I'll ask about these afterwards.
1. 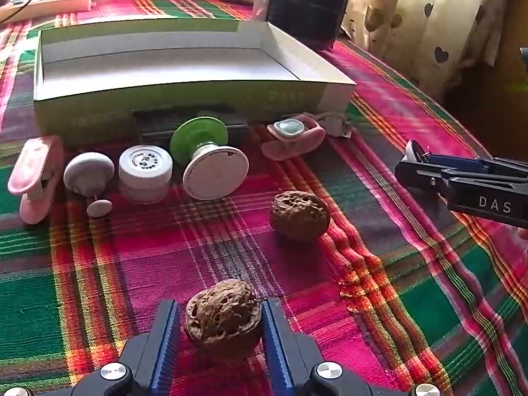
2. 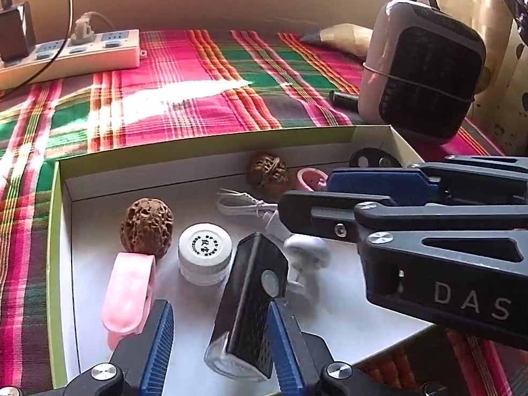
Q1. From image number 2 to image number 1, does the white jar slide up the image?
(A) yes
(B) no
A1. A

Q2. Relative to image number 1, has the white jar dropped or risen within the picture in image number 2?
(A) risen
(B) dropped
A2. B

